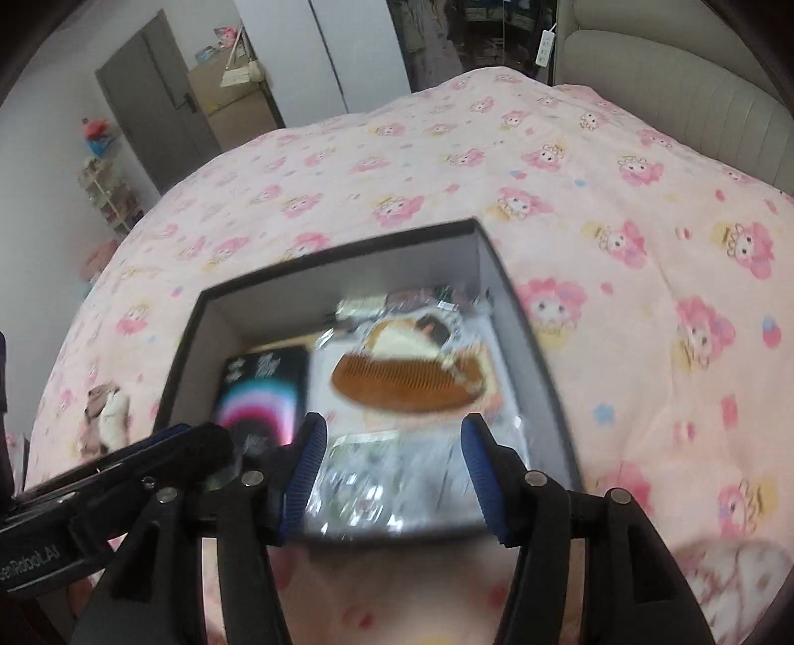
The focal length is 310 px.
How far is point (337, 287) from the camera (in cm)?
29.9
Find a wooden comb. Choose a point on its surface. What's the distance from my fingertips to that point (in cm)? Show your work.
Where the fingertips would meet: at (395, 424), depth ≈ 12.9 cm
Wooden comb: at (415, 386), depth ≈ 23.4 cm
Forward = object depth − fingertip depth = 23.4 − 12.9 = 10.5 cm
Right of the fingertips ≈ 1.6 cm
Down from the fingertips ≈ -0.1 cm
Straight-line distance = √(forward² + right² + down²) = √(10.5² + 1.6² + (-0.1)²) = 10.6 cm
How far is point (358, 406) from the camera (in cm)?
24.1
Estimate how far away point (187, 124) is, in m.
1.556
